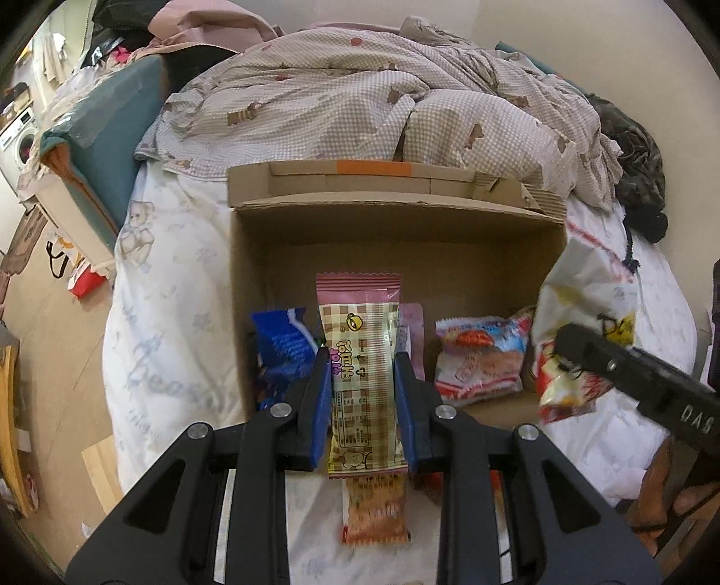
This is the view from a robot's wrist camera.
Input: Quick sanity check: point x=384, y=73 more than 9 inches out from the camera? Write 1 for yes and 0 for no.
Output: 1
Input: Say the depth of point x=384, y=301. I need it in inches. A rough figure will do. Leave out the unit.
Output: 5
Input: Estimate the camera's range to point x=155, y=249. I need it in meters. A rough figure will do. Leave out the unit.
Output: 0.31
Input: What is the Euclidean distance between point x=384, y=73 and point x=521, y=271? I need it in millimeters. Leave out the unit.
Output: 415
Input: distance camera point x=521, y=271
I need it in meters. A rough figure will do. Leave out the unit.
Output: 0.27
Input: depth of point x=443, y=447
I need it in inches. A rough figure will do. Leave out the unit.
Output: 3
